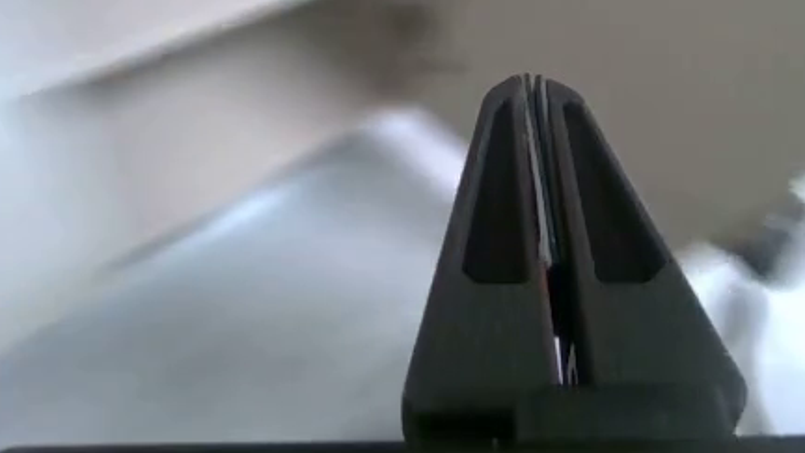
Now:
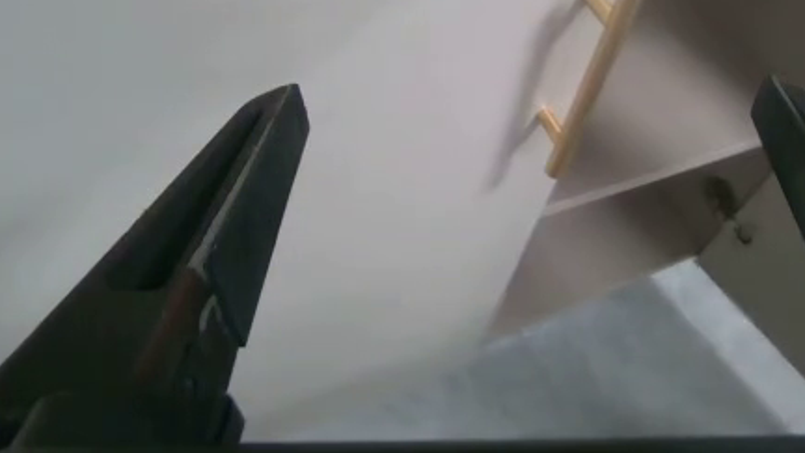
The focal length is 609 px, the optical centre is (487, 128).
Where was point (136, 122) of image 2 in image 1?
out of view
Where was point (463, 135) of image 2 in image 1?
out of view
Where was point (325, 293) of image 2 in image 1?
out of view
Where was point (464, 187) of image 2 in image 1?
out of view
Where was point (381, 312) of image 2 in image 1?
out of view
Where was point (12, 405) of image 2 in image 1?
on the gripper
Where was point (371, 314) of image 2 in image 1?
out of view
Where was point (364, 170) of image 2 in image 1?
out of view
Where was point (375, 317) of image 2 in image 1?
out of view
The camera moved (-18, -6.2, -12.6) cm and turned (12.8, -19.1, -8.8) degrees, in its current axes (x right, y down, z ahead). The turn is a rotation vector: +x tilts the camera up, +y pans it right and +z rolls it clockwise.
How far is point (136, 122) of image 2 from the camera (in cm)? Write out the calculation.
Same point in image 1: out of view, so can't triangulate
Estimated depth: about 23.7 cm
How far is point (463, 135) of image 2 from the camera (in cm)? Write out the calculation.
Same point in image 1: out of view, so can't triangulate
Estimated depth: about 35.1 cm
